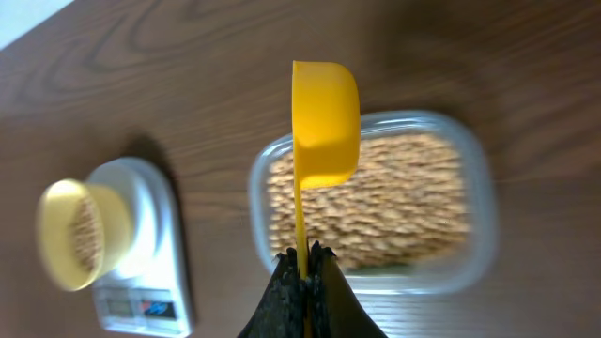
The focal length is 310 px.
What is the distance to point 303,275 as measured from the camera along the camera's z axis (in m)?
0.079

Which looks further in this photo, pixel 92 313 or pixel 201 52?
pixel 92 313

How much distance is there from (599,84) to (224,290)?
1.232ft

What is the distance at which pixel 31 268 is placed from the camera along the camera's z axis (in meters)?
0.523

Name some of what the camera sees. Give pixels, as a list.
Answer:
- bright yellow scoop (324, 122)

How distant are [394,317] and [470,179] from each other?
153 mm

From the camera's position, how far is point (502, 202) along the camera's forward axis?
231 millimetres

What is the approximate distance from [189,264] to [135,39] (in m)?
0.300

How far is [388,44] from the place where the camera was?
265 millimetres

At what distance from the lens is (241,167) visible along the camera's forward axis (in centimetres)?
33.2

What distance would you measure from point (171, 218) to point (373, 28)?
293 mm

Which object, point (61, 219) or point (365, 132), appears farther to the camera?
point (61, 219)

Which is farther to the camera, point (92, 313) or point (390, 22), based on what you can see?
point (92, 313)

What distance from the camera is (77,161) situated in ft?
1.509

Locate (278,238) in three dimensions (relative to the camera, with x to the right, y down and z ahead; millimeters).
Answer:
(-15, 55, 238)

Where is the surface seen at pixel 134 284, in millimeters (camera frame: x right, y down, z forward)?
(-203, 146, 377)

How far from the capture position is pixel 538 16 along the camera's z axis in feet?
0.721

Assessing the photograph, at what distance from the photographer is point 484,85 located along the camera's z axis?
0.770ft
